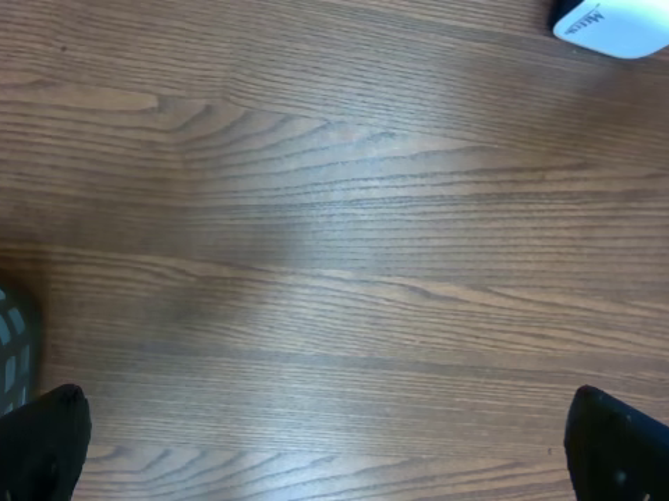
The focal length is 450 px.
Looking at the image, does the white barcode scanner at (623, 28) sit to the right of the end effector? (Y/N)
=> Y
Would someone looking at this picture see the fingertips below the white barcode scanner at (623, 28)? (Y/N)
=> Y
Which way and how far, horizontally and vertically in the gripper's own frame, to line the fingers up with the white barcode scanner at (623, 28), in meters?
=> right by 0.230 m, then up by 0.075 m
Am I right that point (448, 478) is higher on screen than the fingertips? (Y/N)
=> N
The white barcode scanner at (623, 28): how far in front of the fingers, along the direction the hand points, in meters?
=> around 0.312 m
